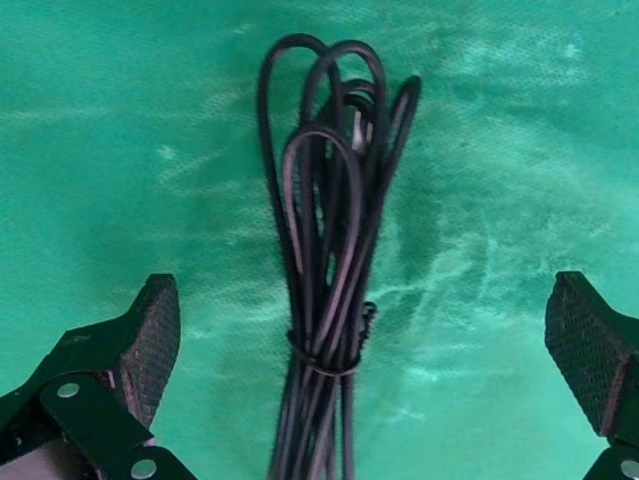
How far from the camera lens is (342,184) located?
0.492ft

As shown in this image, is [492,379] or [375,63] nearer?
[375,63]

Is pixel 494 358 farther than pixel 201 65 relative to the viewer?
Yes

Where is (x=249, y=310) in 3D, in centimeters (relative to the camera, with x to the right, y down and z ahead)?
(-2.0, 2.0, 16.4)

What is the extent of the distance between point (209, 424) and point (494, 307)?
0.305ft

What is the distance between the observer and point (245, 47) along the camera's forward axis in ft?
0.483

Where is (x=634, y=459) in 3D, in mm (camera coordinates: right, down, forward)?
(47, 32, 83)

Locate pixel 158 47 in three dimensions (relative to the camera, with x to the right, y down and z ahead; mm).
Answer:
(-39, -47, 144)

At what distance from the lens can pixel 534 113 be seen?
16.2 centimetres

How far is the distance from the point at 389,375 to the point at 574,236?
0.230 feet

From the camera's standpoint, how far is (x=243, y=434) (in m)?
0.173

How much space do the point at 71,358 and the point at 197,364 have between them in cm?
5.8

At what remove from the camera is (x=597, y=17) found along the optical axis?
159 millimetres

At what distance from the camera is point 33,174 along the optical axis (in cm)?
14.7

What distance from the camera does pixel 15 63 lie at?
14.0 centimetres

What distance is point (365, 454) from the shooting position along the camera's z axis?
181mm

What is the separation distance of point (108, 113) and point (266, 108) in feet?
0.129

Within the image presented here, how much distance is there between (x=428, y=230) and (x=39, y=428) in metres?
0.110

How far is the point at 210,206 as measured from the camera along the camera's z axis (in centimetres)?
15.5

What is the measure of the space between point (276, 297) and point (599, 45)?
0.114 meters
